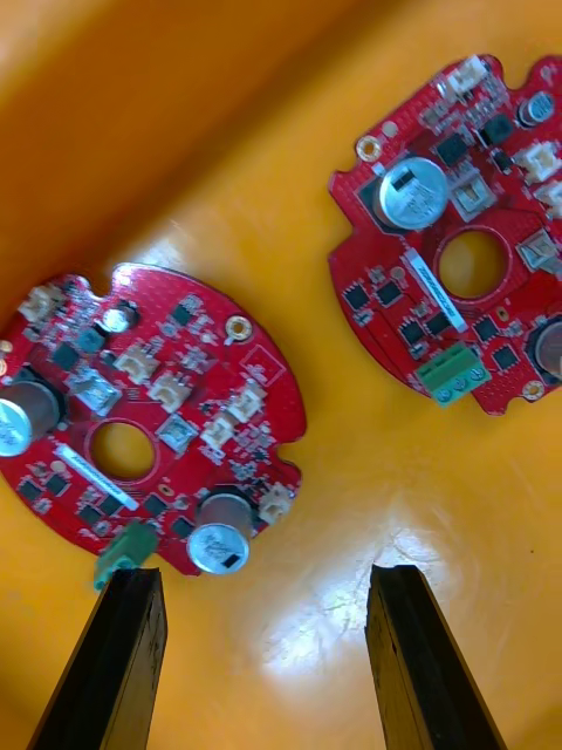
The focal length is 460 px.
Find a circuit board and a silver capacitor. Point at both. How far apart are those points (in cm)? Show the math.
Circuit board: at (463, 147), depth ≈ 11.9 cm
Silver capacitor: at (24, 415), depth ≈ 11.3 cm
Offset across the image ≈ 13.1 cm
Depth offset = 11.9 - 11.3 = 0.6 cm
Distance = √(offset across the image² + depth offset²) = √(13.1² + 0.6²) = 13.1 cm
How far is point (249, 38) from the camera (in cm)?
9.9
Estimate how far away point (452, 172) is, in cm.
12.1
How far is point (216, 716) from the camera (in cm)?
16.0
